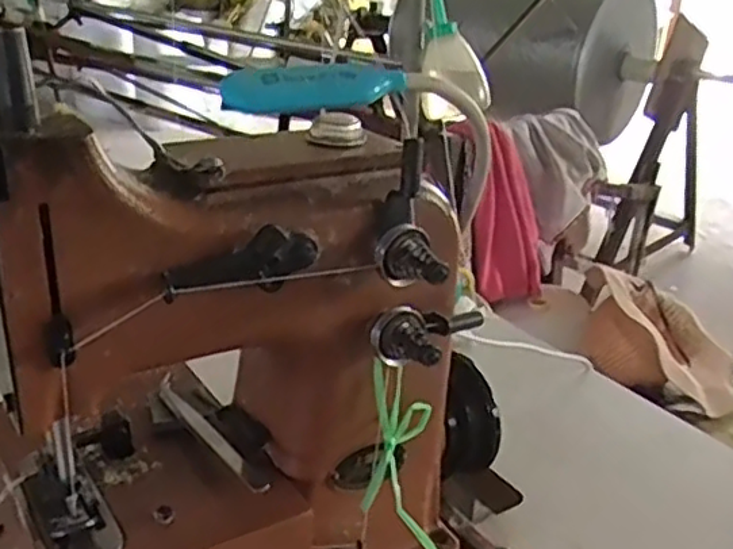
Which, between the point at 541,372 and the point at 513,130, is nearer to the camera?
the point at 541,372

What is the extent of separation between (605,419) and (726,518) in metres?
0.129

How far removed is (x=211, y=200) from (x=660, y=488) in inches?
21.29

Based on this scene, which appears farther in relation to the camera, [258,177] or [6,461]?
[6,461]

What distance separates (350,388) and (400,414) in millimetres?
33

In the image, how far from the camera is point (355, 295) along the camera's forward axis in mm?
423

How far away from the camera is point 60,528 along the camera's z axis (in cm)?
38.9

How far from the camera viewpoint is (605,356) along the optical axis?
1.290 m

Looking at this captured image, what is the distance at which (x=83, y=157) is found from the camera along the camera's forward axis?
1.039ft

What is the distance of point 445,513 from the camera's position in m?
0.543

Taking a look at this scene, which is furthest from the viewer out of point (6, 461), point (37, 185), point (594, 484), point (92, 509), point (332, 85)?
point (594, 484)

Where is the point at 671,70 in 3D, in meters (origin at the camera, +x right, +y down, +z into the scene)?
(0.934, -0.623, 2.362)

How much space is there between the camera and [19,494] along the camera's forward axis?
41.3 centimetres

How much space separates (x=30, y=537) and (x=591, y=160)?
1.151m

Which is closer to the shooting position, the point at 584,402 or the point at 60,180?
the point at 60,180

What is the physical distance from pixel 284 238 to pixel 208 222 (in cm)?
3.6

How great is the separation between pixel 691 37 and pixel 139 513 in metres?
2.632

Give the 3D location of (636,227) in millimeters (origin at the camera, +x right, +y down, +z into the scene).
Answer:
(823, -142, 2353)

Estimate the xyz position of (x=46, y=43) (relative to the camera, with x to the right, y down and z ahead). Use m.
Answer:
(-1.031, -0.743, 2.486)

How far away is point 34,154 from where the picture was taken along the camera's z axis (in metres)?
0.303

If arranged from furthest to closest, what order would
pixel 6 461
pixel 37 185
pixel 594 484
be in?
pixel 594 484 > pixel 6 461 > pixel 37 185

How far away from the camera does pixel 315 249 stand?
37.8 cm

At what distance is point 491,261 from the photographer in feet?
4.010
